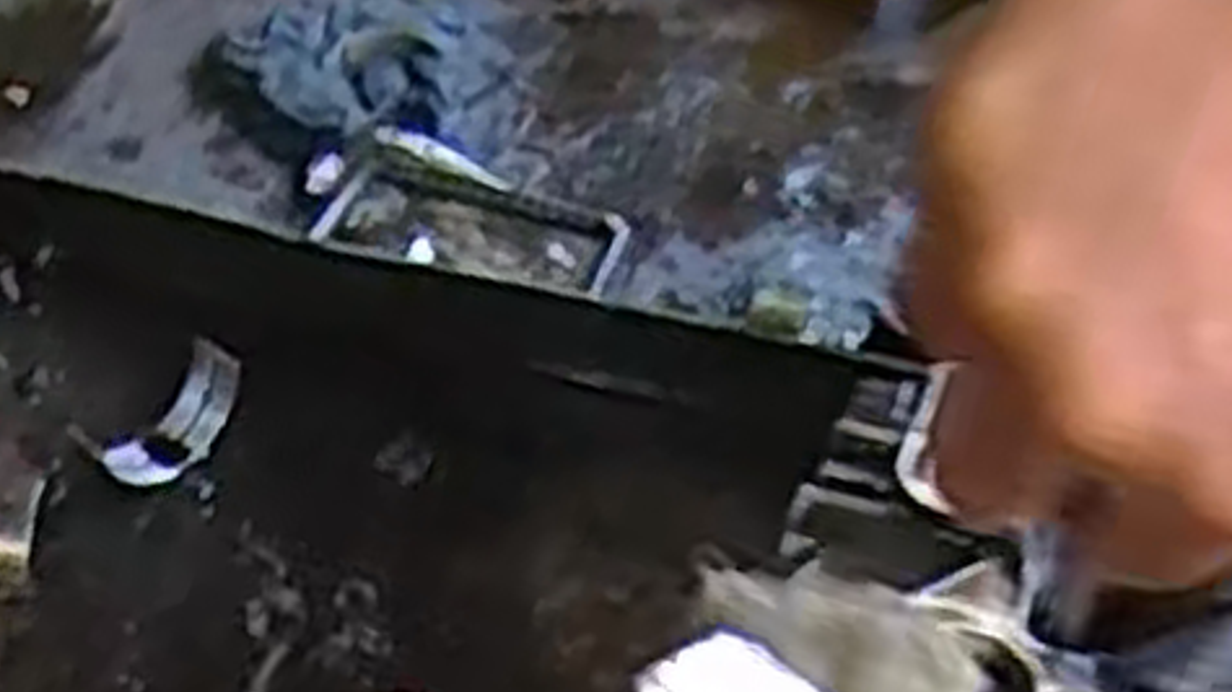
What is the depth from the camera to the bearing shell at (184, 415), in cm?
83.7
